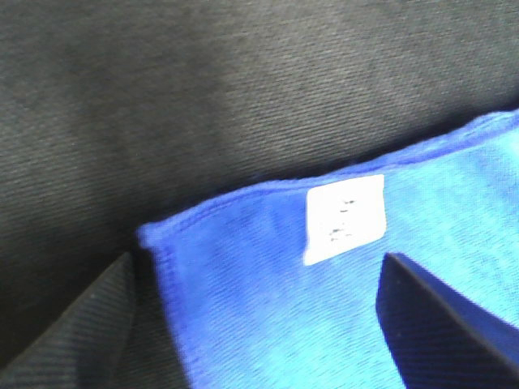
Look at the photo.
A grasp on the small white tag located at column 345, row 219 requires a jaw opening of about 3 centimeters.
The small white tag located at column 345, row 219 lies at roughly 14 centimeters from the camera.
